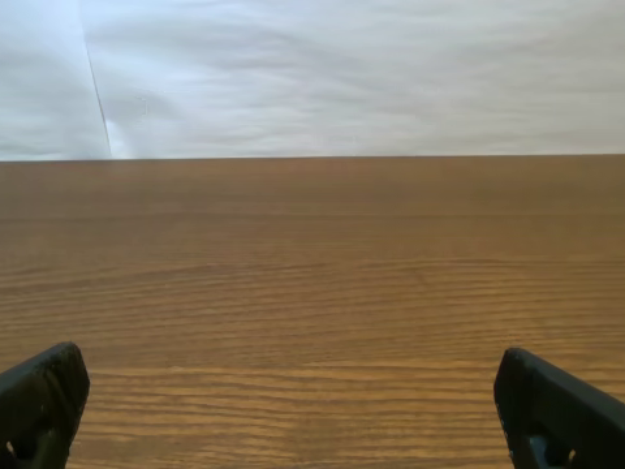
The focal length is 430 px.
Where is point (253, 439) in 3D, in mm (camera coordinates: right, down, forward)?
(-37, 128, 261)

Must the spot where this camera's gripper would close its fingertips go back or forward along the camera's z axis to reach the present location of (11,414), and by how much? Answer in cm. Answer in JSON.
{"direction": "back", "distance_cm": 2.9}

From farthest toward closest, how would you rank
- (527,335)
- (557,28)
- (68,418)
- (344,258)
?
(557,28), (344,258), (527,335), (68,418)

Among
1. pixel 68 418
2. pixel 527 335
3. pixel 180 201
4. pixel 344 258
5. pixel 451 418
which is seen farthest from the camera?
pixel 180 201

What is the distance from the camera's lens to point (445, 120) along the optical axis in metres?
0.63

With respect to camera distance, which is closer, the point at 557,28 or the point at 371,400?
the point at 371,400

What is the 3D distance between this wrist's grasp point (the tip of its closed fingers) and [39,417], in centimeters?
5.2

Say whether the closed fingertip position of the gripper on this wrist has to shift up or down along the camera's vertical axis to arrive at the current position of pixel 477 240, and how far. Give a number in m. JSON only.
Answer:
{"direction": "up", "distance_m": 0.025}

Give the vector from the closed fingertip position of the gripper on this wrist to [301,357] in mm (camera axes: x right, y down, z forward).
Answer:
(-3, 61, 220)

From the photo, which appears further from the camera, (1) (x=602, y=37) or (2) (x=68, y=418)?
(1) (x=602, y=37)

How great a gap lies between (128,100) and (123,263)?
276mm

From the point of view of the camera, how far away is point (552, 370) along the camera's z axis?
0.09 metres

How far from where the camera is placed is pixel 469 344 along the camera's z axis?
0.34m

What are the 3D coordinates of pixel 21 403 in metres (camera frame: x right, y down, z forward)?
(-0.052, 0.030, 0.073)

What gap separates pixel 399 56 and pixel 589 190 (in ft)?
0.99

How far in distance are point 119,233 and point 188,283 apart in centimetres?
12.4

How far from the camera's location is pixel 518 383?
0.09m

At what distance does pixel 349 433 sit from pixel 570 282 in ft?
0.89

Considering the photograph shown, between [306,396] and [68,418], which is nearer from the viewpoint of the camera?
[68,418]

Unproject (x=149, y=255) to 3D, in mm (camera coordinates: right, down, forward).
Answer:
(-165, 22, 420)

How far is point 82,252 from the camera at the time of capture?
422 mm

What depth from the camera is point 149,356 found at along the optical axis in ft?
1.03

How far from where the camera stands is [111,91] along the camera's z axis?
56.3cm

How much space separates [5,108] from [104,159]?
0.464ft

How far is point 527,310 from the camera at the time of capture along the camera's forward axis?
1.221 ft

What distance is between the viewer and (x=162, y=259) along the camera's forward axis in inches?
16.39

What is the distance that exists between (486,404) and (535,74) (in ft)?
1.61
